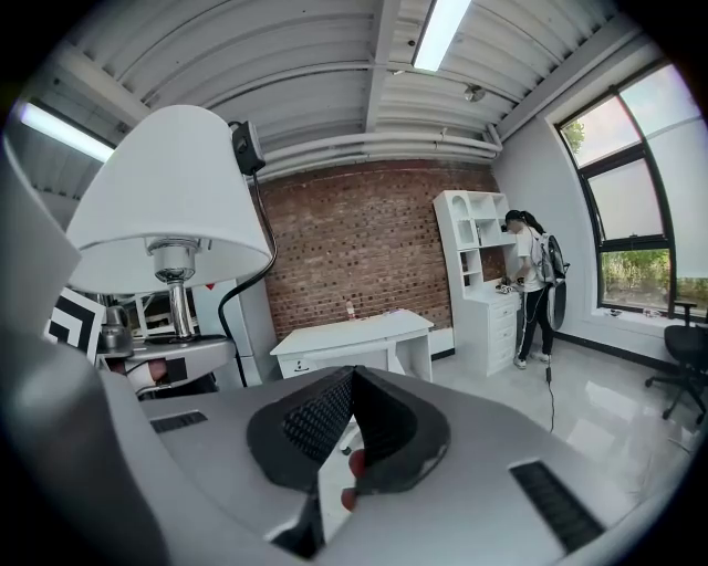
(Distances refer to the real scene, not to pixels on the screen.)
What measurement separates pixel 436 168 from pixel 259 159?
243.5 centimetres

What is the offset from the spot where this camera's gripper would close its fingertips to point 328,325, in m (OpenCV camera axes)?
(-0.263, 0.363, 1.551)

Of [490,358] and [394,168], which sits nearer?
[490,358]

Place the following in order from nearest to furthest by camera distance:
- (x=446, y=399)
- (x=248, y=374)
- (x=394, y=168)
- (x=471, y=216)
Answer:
1. (x=446, y=399)
2. (x=248, y=374)
3. (x=471, y=216)
4. (x=394, y=168)

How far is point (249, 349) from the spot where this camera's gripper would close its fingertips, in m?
1.49

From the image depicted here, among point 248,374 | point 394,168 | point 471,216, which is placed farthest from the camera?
point 394,168

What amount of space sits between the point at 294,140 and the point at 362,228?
1331 mm

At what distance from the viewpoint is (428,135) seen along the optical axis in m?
1.33

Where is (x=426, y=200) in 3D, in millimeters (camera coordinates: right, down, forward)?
(863, -1011, 1805)

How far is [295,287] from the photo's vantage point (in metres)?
1.81

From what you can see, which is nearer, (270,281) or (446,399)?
(446,399)

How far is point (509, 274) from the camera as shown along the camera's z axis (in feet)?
5.88

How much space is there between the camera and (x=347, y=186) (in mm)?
1773

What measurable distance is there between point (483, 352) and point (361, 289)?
140.9 centimetres

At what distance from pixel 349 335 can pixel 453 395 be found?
1248 millimetres

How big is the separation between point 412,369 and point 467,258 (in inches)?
54.53

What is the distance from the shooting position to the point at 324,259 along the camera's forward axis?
1804 mm

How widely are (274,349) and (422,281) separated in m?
1.64

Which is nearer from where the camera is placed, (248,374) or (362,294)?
(248,374)

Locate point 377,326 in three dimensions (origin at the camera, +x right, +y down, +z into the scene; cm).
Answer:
(18.8, 34.5, 133.7)

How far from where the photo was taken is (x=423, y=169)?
5.866 ft

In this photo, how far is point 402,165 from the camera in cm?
177.9

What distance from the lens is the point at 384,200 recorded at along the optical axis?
1.79 meters

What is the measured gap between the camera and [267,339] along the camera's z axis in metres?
1.54

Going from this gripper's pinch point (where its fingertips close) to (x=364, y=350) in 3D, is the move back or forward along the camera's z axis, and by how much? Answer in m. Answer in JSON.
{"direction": "forward", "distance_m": 0.658}

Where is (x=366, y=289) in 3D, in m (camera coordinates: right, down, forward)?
(0.132, 0.050, 1.832)

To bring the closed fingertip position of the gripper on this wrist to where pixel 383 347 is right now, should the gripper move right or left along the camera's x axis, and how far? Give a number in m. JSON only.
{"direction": "right", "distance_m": 0.143}
